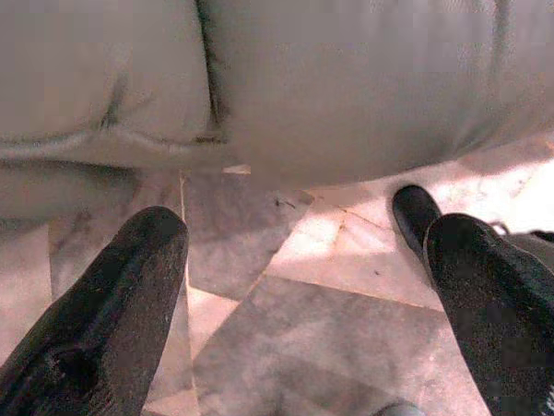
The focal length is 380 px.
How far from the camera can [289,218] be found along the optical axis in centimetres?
65.1

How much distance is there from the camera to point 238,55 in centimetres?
20.0

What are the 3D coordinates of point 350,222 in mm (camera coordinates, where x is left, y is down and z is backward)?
(-127, 25, -637)

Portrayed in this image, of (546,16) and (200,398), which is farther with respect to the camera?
(200,398)

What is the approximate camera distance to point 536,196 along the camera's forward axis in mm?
593

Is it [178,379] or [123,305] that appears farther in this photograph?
[178,379]

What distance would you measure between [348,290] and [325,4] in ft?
1.74

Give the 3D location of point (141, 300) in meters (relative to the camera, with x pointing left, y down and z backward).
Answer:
(0.026, 0.018, -0.071)

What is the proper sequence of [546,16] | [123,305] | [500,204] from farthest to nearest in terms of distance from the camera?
[500,204] → [546,16] → [123,305]

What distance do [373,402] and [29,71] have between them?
705mm

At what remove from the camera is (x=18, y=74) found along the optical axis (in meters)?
0.14

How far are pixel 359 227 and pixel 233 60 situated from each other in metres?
0.48

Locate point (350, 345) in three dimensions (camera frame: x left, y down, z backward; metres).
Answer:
(-0.130, 0.242, -0.653)

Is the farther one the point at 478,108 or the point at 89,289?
the point at 478,108

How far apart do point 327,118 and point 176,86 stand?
0.269 feet

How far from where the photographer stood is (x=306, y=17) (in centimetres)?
18.8

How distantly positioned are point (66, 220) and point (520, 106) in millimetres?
778

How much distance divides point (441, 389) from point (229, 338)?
383mm

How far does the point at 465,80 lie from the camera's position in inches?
7.52

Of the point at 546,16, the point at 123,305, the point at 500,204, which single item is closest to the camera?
the point at 123,305

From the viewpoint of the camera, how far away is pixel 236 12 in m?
0.20

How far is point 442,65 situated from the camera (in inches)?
7.41

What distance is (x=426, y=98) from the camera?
0.20 m
